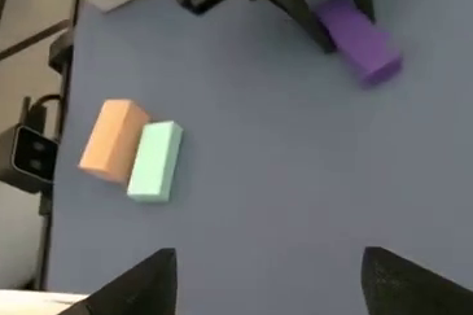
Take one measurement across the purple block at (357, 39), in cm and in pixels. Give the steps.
True size: about 2.6 cm
Opposite edges: (341, 52), (375, 27)
Size in pixels = sqrt((375 - 341)^2 + (52 - 27)^2) = 42 px
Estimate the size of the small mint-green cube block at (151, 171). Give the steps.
True size: about 6.2 cm
Opposite edges: (146, 201), (162, 122)
Size in pixels = sqrt((162 - 146)^2 + (201 - 122)^2) = 81 px
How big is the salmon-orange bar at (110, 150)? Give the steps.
True size: about 6.5 cm
Opposite edges: (101, 178), (129, 100)
Size in pixels = sqrt((129 - 101)^2 + (178 - 100)^2) = 83 px
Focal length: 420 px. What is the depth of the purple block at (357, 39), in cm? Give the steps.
Distance from the camera = focal length * true size / size in pixels = 420 * 2.6 / 42 = 26.0 cm
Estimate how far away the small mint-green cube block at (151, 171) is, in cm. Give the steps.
Distance from the camera = focal length * true size / size in pixels = 420 * 6.2 / 81 = 32.1 cm
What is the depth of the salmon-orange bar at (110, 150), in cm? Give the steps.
Distance from the camera = focal length * true size / size in pixels = 420 * 6.5 / 83 = 32.9 cm
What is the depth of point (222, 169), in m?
0.30
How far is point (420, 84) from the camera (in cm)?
25.3
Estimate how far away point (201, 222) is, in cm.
29.1
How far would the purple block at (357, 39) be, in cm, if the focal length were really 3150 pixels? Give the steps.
Distance from the camera = focal length * true size / size in pixels = 3150 * 2.6 / 42 = 195.0 cm
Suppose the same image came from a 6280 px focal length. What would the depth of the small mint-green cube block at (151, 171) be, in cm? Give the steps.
Distance from the camera = focal length * true size / size in pixels = 6280 * 6.2 / 81 = 480.7 cm
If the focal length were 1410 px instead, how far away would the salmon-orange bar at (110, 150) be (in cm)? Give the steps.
Distance from the camera = focal length * true size / size in pixels = 1410 * 6.5 / 83 = 110.4 cm
